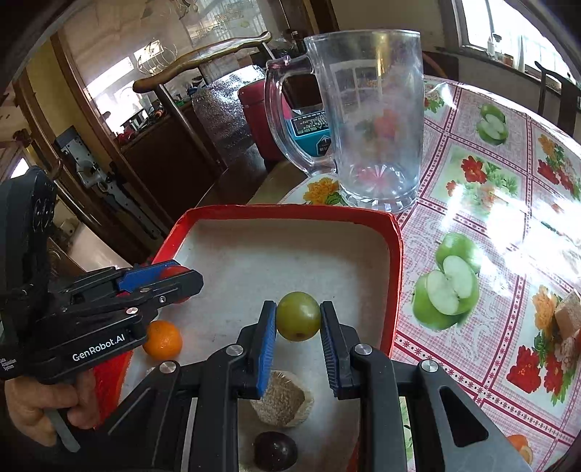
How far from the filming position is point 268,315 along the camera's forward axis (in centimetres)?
10.4

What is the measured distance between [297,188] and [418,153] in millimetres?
131

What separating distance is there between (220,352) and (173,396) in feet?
0.087

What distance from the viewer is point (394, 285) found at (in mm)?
122

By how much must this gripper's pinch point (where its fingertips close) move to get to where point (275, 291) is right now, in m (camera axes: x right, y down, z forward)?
(-0.017, -0.005, 0.037)

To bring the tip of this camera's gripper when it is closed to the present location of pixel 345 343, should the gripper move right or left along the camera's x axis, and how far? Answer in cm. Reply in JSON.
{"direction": "right", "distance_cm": 1.9}

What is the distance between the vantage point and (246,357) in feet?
0.252

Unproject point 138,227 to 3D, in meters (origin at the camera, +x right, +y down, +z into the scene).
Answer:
(-0.779, -0.112, 0.906)

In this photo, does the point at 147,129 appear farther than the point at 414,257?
Yes

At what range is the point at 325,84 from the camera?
0.119 meters

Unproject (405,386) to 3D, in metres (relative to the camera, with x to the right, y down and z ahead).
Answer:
(0.039, 0.049, 0.062)

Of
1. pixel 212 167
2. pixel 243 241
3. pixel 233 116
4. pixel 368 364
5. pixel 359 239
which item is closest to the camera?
pixel 368 364

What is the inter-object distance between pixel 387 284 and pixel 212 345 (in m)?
0.136

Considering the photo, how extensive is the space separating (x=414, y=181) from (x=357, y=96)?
87mm

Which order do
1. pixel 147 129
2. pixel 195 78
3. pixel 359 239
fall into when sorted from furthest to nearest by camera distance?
pixel 195 78 > pixel 147 129 > pixel 359 239

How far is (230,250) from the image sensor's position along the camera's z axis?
0.662ft

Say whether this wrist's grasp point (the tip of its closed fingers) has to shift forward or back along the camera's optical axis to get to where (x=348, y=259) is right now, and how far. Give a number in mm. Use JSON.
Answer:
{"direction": "forward", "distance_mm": 34}

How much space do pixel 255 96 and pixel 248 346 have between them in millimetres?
317

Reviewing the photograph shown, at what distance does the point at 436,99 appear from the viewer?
0.687 feet

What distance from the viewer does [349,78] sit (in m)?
0.106

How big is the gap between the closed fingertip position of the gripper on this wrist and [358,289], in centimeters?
4.8

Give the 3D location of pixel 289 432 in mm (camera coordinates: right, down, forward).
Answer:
(-4, 113, 104)

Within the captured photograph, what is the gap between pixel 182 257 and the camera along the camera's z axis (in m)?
0.211

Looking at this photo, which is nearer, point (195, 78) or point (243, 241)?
point (243, 241)

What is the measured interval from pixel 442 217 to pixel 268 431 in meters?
0.214

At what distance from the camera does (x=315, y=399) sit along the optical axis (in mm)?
114

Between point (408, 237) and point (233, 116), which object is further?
point (233, 116)
